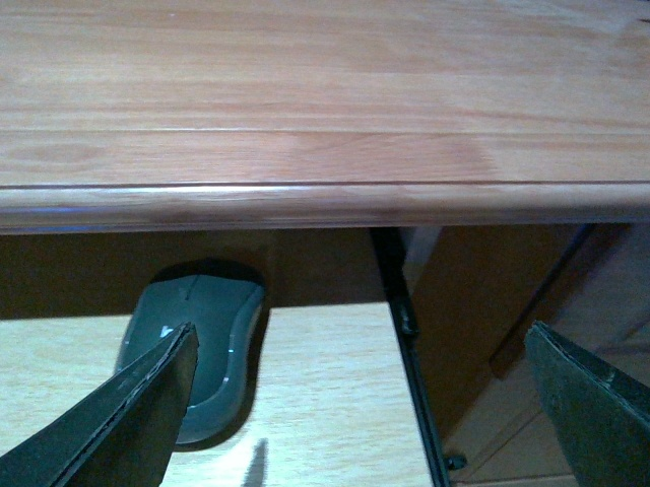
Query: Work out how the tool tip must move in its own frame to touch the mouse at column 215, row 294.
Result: 2.3 in to the left, 1.6 in down, 2.8 in forward
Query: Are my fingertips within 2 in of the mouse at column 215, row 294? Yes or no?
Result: no
